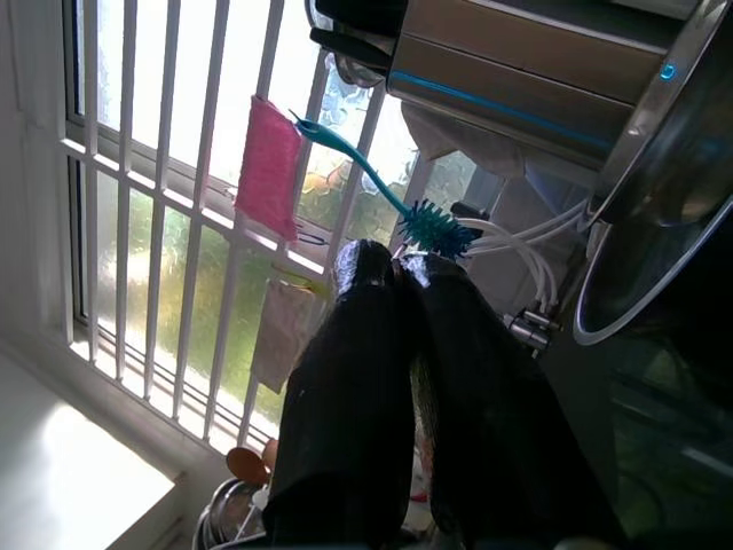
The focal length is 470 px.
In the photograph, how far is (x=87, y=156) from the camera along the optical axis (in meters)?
0.97

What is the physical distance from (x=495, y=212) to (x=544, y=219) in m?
0.08

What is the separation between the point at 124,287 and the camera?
1085mm

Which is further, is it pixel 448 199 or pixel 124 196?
pixel 124 196

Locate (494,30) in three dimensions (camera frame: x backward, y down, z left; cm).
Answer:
(-32.8, -17.3, -9.5)

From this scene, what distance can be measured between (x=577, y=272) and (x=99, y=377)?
123.4cm

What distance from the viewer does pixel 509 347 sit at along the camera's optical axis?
0.211ft

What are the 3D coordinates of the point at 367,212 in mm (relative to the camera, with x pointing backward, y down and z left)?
(-772, -94, -4)

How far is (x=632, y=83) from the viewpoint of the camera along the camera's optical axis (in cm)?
29.8

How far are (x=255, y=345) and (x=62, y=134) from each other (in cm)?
64.2

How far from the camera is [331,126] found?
0.72 m

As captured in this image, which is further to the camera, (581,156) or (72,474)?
(72,474)

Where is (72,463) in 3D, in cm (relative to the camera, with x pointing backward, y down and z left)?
(-112.7, 49.5, 73.6)

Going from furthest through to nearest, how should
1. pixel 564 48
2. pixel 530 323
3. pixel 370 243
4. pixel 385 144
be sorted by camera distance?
pixel 385 144
pixel 530 323
pixel 564 48
pixel 370 243

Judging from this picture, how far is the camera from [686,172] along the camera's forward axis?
6.98 inches

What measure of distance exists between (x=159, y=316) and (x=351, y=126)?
70.2cm

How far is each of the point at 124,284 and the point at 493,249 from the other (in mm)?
906

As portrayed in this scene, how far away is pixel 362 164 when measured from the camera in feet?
2.03

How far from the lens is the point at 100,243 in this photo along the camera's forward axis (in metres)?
1.08

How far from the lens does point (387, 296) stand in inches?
2.92

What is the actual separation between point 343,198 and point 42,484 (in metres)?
1.02

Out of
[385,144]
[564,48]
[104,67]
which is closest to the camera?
[564,48]
